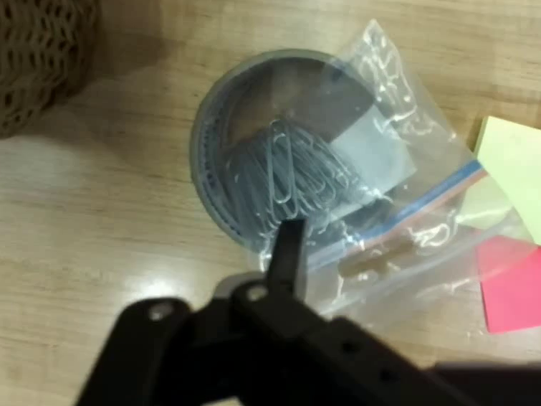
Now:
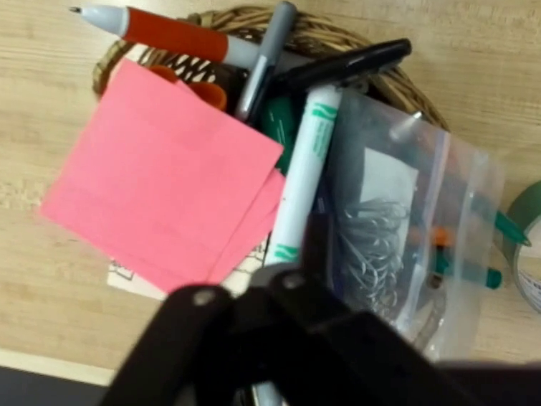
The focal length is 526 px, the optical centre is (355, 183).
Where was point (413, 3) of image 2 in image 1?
out of view
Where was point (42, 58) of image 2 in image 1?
out of view
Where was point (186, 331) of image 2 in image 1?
on the gripper
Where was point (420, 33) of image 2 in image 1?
out of view
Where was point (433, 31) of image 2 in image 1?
out of view
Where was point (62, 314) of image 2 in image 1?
out of view
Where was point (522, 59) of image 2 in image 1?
out of view
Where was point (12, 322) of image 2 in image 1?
out of view
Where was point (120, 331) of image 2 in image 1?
out of view
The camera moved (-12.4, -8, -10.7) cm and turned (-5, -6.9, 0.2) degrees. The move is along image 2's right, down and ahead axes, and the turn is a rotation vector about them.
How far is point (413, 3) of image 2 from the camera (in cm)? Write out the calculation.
Same point in image 1: out of view, so can't triangulate
Depth ≈ 32.5 cm
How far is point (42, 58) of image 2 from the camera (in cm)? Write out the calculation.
Same point in image 1: out of view, so can't triangulate
Depth ≈ 36.9 cm
